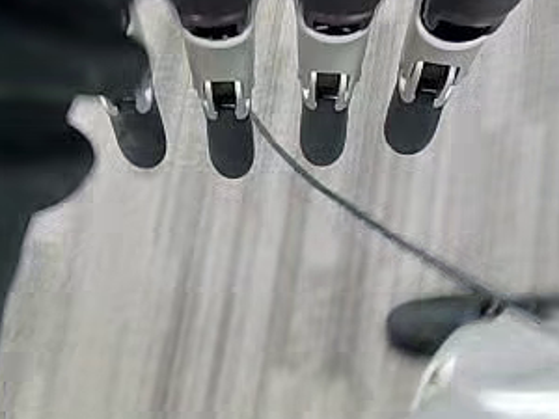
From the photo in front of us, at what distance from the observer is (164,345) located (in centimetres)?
63.5

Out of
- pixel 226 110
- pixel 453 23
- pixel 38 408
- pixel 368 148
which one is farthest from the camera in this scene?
pixel 368 148

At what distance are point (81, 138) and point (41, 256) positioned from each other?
652mm

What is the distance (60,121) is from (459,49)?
0.372 ft

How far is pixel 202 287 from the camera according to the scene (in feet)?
2.16

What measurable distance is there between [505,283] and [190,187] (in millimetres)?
372

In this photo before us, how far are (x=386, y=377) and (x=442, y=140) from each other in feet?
0.94

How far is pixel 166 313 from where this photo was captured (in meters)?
0.65

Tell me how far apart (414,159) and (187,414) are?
15.53 inches

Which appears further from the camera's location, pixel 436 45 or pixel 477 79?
pixel 477 79

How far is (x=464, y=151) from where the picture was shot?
0.72 meters

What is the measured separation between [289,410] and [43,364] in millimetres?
282

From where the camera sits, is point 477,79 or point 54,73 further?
point 477,79

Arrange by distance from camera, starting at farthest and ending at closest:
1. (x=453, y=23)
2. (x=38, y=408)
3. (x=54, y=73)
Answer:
(x=38, y=408) → (x=453, y=23) → (x=54, y=73)

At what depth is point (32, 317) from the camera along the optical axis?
0.64 metres

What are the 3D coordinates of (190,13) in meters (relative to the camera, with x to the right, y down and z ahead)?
(-0.018, -0.038, 0.121)

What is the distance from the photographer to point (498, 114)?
740mm

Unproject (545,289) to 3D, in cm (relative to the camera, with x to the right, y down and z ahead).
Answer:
(29.0, 9.1, 67.4)

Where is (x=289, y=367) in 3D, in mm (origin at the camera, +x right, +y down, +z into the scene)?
(12, 175, 634)

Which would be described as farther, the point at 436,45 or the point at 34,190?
the point at 436,45

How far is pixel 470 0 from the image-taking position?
12.1 cm

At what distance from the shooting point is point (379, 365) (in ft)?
2.10

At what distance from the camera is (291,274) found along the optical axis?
66.9 cm
